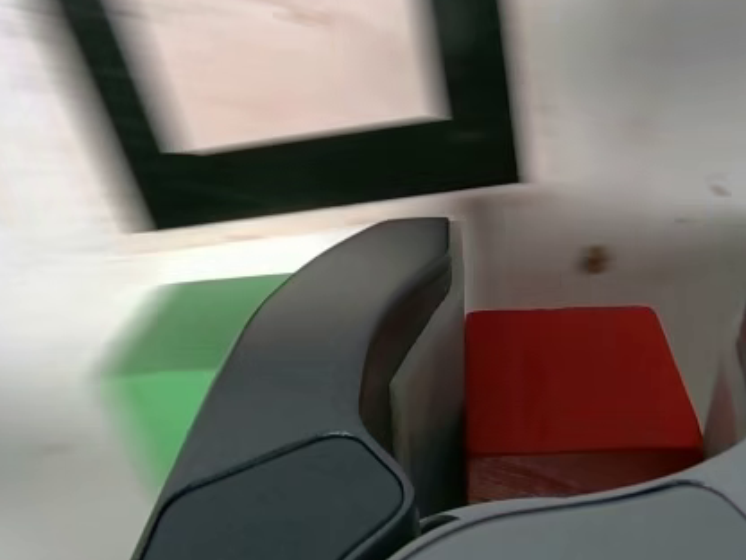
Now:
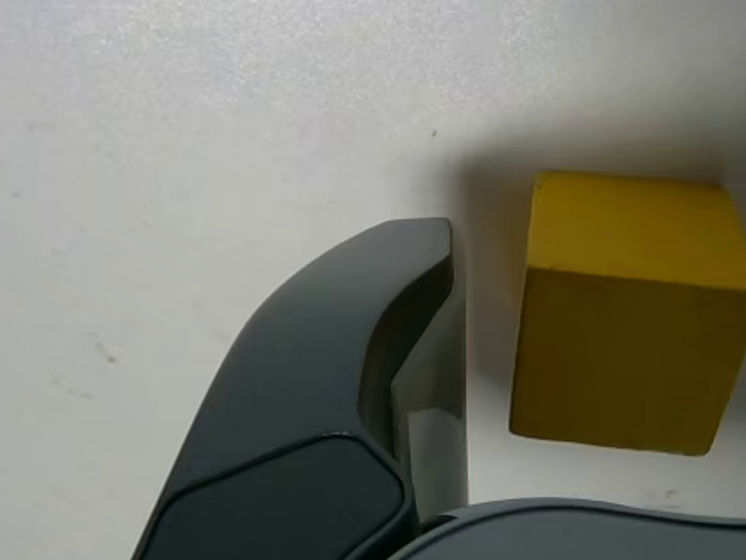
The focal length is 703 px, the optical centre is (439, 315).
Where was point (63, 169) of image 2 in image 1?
out of view
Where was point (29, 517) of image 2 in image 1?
out of view
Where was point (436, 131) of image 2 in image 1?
out of view
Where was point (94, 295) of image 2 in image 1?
out of view
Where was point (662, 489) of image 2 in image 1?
out of view
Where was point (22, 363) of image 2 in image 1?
out of view
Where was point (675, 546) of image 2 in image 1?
on the gripper
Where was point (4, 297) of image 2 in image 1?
out of view
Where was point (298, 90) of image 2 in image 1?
out of view
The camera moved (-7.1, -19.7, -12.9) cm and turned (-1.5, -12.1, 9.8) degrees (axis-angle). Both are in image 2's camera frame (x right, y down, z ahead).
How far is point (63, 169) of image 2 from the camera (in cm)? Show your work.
Same point in image 1: out of view, so can't triangulate
Depth ≈ 16.2 cm
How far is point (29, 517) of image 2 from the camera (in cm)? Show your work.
Same point in image 1: out of view, so can't triangulate
Depth ≈ 25.0 cm
